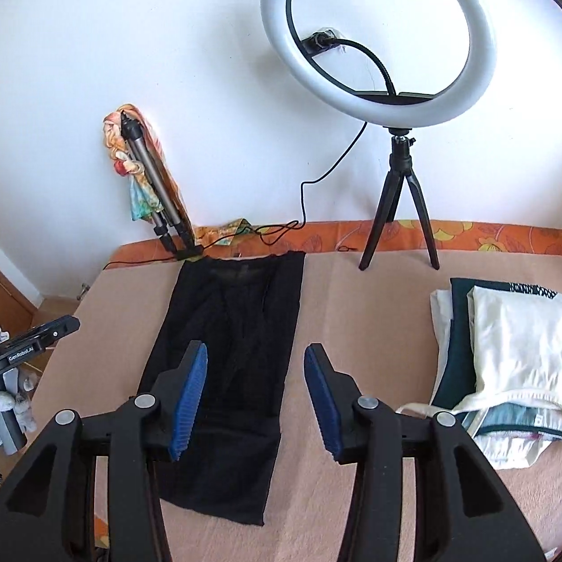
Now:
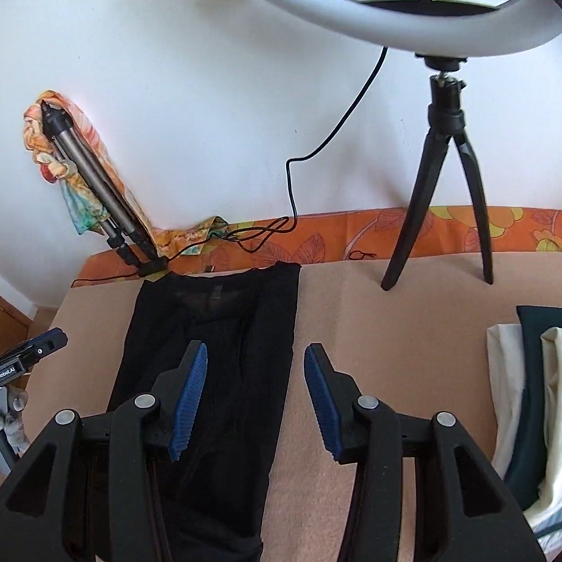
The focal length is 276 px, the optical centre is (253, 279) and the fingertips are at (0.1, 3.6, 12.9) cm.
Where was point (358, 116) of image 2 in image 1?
[350, 156]
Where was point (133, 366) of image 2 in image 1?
[174, 324]
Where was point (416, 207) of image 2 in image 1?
[380, 215]
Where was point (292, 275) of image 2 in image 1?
[299, 260]
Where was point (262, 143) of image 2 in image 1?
[285, 169]
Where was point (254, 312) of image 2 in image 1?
[273, 280]
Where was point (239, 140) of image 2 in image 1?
[269, 165]
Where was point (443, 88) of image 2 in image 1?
[398, 144]
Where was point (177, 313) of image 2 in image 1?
[212, 283]
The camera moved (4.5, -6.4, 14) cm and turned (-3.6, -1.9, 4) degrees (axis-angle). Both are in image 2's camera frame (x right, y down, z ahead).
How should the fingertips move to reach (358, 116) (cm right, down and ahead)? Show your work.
Match in image 1: (350, 156)
Lens distortion: too large to triangulate
Depth ≈ 24.2 cm
Right of the camera ≈ 11.4 cm
Down from the camera ≈ -17.5 cm
Offset = (right, down, depth) - fingertips = (11.4, -17.5, 24.2) - (0.1, 3.6, 12.9) = (11.3, -21.1, 11.3) cm
Is that point where the fingertips would close? no
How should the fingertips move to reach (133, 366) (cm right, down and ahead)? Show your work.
Match in image 1: (174, 324)
Lens distortion: too large to triangulate
Depth ≈ 31.5 cm
Right of the camera ≈ -15.2 cm
Down from the camera ≈ 11.0 cm
Offset = (right, down, depth) - fingertips = (-15.2, 11.0, 31.5) - (0.1, 3.6, 12.9) = (-15.3, 7.4, 18.6) cm
Is that point where the fingertips would close? no
